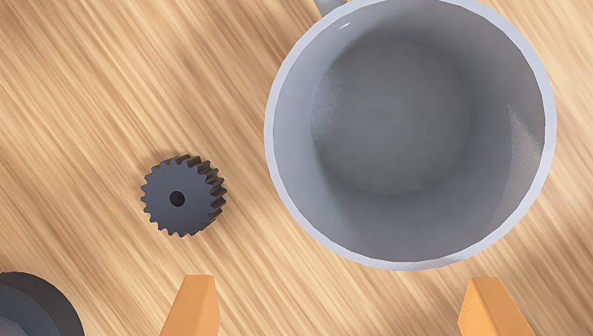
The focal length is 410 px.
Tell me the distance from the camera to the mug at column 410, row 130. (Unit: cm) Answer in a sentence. From the lens, the mug at column 410, row 130 is about 21.4 cm away.
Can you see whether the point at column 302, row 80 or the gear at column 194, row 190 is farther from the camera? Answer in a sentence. Of the point at column 302, row 80 and the gear at column 194, row 190, the more distant from the viewpoint is the gear at column 194, row 190.
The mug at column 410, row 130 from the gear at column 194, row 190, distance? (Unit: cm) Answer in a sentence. As the crow flies, the mug at column 410, row 130 to the gear at column 194, row 190 is 11.9 cm.
